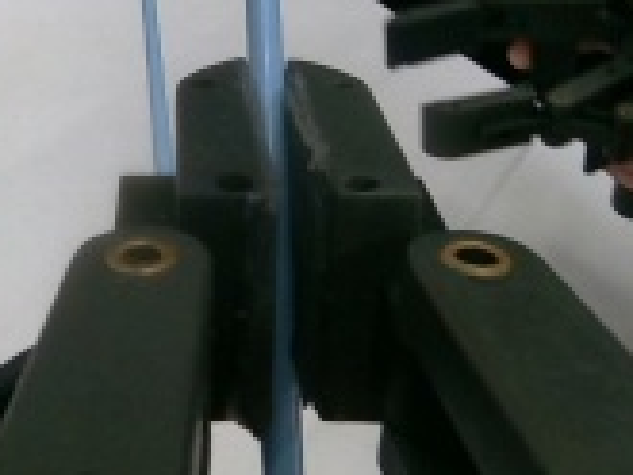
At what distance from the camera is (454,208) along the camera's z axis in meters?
0.455

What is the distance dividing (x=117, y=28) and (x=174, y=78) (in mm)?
48

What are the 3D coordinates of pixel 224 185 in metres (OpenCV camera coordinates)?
(-0.010, -0.006, 0.091)

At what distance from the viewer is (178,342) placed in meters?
0.067

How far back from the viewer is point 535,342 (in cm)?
7.1

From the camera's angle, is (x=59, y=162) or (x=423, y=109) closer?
(x=423, y=109)

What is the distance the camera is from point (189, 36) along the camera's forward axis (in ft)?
1.548

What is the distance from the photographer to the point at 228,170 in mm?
92

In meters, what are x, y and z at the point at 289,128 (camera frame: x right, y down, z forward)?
(-0.004, -0.014, 0.104)

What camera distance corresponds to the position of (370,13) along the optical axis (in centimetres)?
56.0

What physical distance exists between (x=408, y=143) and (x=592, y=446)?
0.424 metres

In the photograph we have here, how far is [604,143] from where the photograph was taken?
1.038 ft

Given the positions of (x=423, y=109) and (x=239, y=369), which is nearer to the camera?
(x=239, y=369)

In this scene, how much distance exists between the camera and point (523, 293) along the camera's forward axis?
7.7 centimetres

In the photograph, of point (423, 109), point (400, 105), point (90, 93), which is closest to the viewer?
point (423, 109)

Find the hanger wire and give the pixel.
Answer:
[266,36]

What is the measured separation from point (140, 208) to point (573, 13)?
29.3 centimetres

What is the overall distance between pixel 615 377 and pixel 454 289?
16mm
